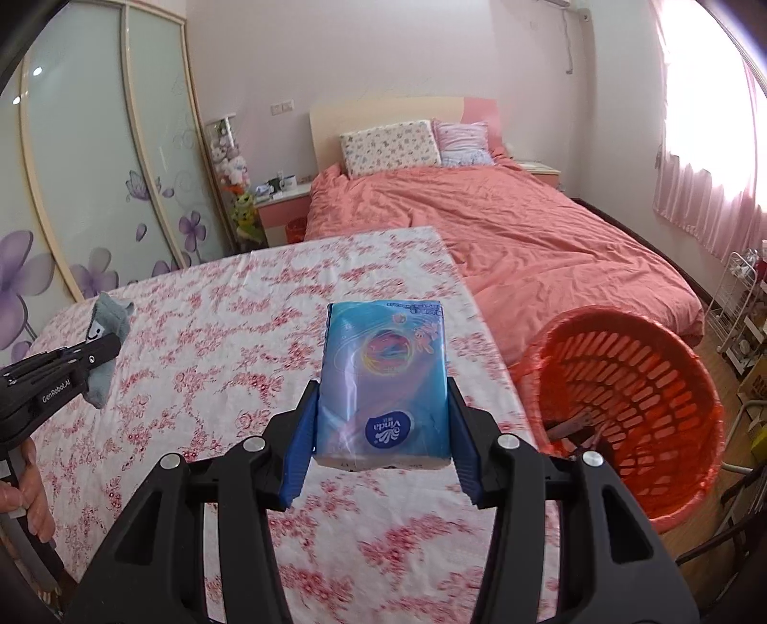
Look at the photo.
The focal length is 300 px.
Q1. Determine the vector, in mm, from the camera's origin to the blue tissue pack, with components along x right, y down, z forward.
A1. 0, 34, 98

